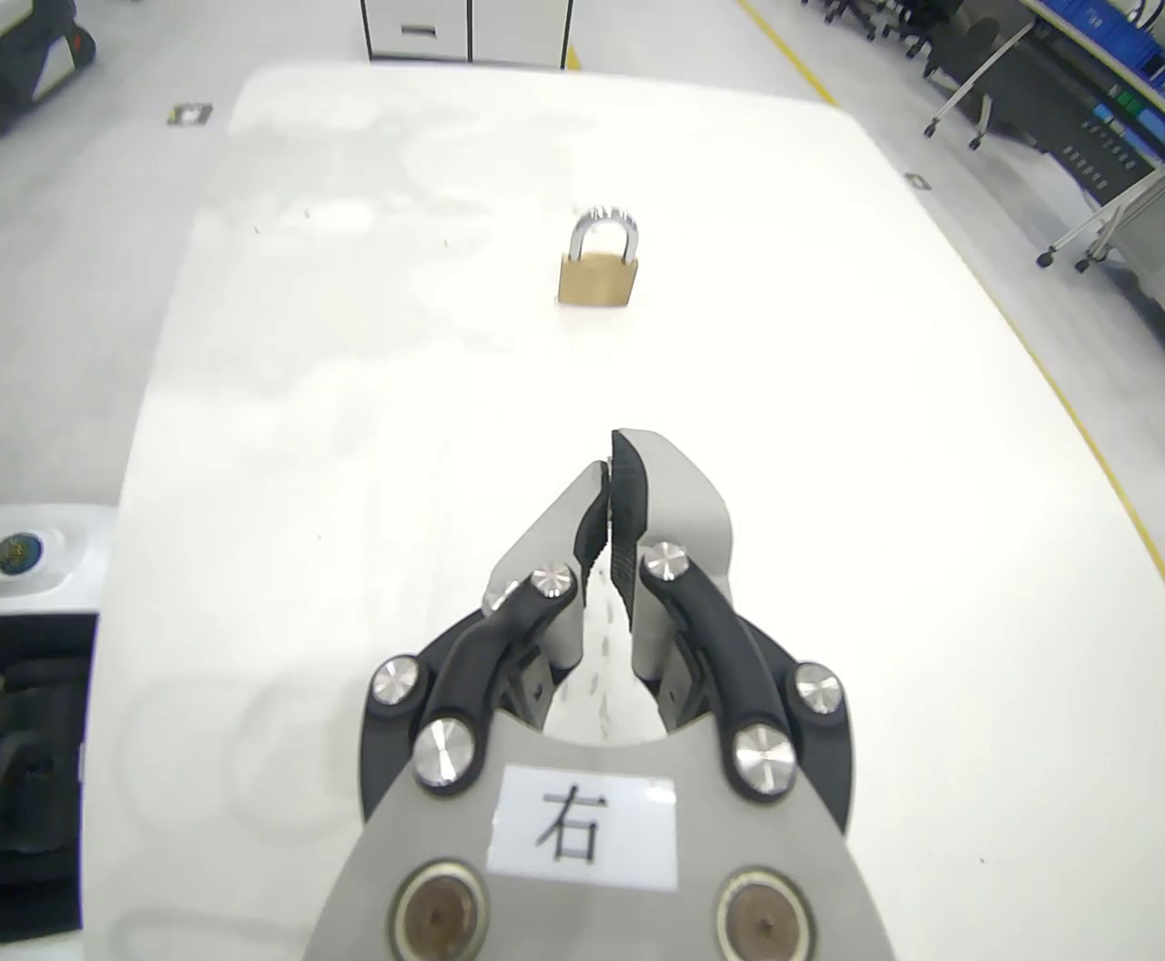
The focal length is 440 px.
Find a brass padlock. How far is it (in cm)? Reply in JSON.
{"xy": [588, 278], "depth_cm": 25.4}
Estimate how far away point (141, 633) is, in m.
0.161
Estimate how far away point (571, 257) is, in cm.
24.4
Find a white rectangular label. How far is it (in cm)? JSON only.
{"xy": [560, 825], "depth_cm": 5.0}
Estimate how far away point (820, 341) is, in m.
0.286
